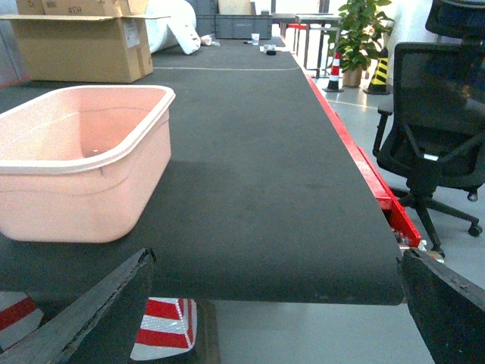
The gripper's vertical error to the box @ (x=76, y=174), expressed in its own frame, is 8.7 cm down.
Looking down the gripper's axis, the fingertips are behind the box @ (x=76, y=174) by 22.8 cm.
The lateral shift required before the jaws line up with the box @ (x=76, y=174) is 20.3 cm to the left.
